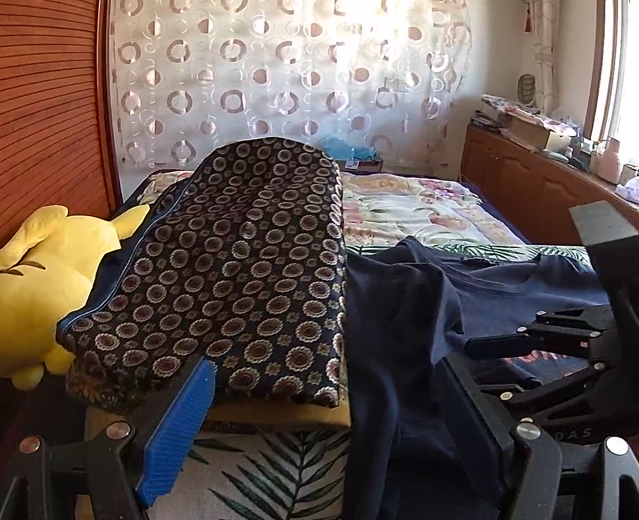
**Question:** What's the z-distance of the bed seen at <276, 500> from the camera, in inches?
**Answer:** 6.4 in.

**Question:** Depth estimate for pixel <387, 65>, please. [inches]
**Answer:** 69.7 in.

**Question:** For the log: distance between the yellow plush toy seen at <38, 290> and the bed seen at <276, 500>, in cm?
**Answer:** 45.5 cm.

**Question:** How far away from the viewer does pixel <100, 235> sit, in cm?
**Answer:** 55.5 cm.

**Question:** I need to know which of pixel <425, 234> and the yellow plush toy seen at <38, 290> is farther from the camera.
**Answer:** Pixel <425, 234>.

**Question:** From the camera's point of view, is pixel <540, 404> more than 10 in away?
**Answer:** No.

